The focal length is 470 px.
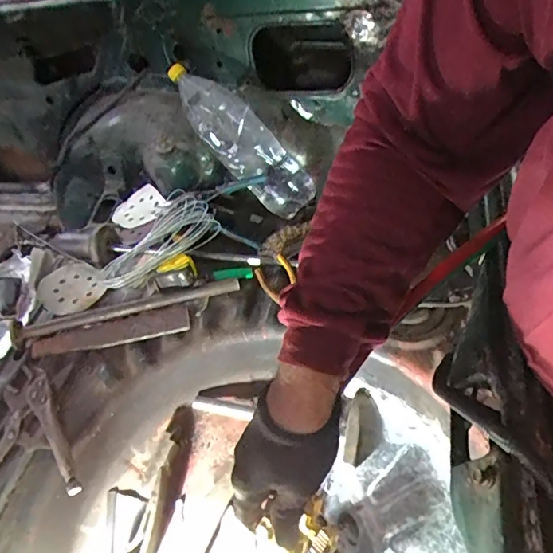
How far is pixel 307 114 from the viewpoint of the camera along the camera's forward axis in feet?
2.95

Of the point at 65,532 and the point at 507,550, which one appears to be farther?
the point at 65,532

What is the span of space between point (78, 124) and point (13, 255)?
21.79 inches

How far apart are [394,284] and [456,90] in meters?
0.15

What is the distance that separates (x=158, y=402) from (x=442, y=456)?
453 millimetres

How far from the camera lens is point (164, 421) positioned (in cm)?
78.9

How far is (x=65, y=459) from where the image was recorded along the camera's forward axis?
636 millimetres

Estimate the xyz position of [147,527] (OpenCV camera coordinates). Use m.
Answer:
(-0.187, 0.363, 0.678)

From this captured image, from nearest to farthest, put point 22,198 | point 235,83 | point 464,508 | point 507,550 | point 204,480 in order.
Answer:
point 507,550 < point 464,508 < point 204,480 < point 235,83 < point 22,198

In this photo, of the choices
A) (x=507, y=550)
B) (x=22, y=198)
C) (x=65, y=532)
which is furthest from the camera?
(x=22, y=198)

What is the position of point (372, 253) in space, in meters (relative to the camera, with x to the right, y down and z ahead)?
(0.075, -0.018, 0.366)

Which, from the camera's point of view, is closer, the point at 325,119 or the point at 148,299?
the point at 148,299

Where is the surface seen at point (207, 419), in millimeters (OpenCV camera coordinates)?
(-118, 246, 803)

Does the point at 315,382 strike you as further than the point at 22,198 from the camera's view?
No

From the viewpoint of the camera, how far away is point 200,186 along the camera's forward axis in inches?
34.85

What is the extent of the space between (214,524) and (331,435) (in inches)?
15.61

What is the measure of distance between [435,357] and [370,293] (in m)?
0.38

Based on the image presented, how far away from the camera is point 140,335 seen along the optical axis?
76.3 cm

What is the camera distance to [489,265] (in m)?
0.48

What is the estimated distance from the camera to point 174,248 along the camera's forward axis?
2.699 feet

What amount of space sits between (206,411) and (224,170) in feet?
1.47

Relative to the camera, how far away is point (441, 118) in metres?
0.34

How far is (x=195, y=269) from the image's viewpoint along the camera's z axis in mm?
805
